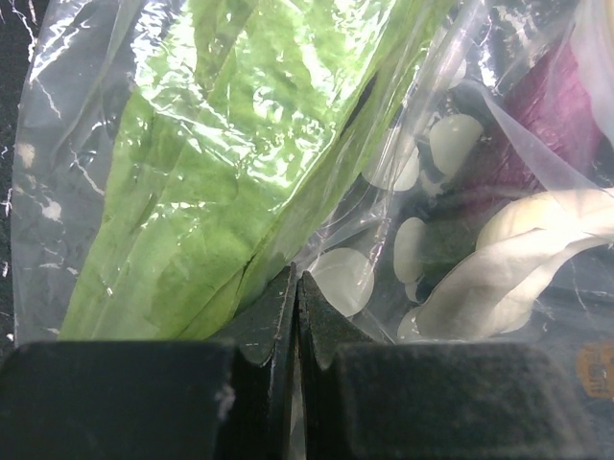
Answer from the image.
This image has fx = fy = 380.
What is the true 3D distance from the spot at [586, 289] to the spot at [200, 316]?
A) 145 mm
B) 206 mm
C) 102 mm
B)
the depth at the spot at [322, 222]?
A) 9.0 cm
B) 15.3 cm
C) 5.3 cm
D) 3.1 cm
B)
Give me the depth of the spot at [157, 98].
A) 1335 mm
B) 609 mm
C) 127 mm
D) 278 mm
C)
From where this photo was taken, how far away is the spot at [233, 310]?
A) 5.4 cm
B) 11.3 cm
B)
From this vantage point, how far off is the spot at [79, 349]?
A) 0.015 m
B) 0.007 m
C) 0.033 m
C)
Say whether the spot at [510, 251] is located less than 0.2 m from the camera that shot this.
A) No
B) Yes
B)
